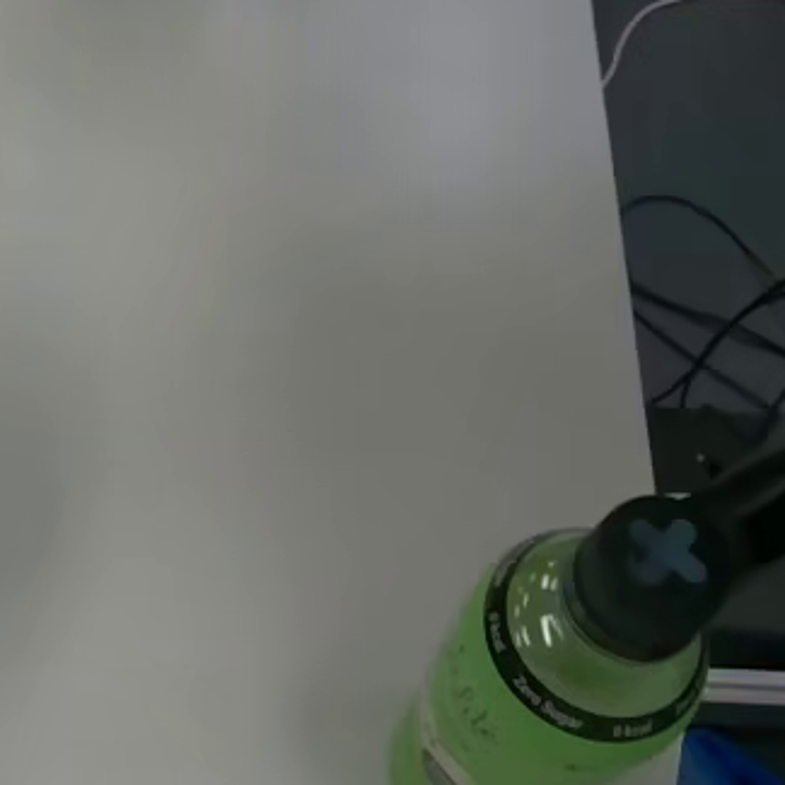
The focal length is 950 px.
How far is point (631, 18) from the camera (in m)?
1.859
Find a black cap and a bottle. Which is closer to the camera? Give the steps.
Black cap: at (646, 578), depth ~ 19.2 cm
Bottle: at (559, 670), depth ~ 21.8 cm
Depths: 19.2 < 21.8
Answer: black cap
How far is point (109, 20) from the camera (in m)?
0.581
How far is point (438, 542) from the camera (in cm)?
43.1
